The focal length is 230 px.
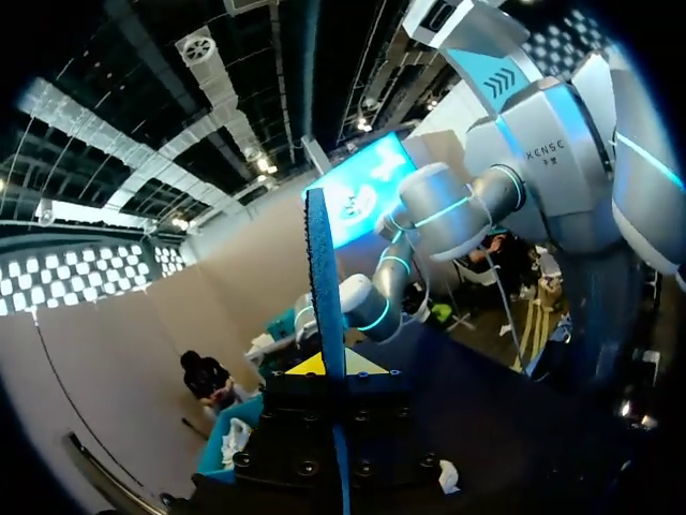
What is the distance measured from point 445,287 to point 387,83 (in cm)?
572.6

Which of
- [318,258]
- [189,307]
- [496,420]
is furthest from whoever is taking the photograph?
[189,307]

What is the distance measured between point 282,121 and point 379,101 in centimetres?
290.5

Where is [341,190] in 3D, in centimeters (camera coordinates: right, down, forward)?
(0.3, -61.9, 187.7)

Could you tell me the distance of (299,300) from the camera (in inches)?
21.96

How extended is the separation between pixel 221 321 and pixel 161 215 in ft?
17.30

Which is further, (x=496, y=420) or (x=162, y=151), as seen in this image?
(x=162, y=151)

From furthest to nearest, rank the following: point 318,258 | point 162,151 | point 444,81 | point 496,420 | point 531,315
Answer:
1. point 444,81
2. point 162,151
3. point 531,315
4. point 496,420
5. point 318,258

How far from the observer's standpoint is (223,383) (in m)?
1.72

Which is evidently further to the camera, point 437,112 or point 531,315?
point 437,112

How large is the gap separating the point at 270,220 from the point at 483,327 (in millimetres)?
2433

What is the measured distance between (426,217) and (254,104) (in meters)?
5.22

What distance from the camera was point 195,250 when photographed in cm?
674.6

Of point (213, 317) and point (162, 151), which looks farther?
point (162, 151)

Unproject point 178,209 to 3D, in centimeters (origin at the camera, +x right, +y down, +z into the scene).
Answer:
(-502.5, -164.1, 557.1)

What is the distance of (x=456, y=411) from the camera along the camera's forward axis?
0.43m

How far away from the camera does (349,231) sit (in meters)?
2.00

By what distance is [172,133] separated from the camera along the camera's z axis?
2.82 metres

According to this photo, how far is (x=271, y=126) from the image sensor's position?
4.88 metres

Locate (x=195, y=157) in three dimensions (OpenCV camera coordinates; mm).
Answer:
(-3418, -2483, 4112)

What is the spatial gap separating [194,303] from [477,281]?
2955 millimetres

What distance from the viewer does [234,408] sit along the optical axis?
2.282 ft

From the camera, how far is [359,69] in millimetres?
3799
